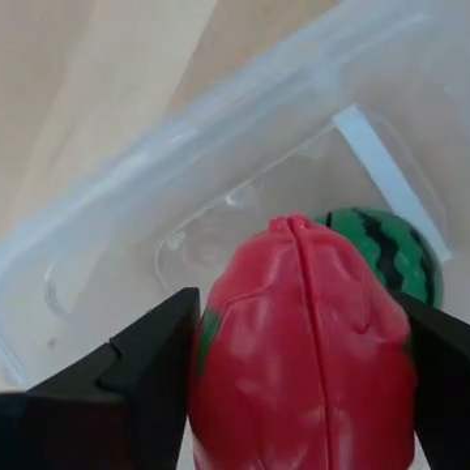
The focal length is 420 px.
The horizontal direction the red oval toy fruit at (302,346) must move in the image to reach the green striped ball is right.
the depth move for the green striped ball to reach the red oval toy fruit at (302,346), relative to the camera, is closer
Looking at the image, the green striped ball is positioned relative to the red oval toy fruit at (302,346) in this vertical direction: up.
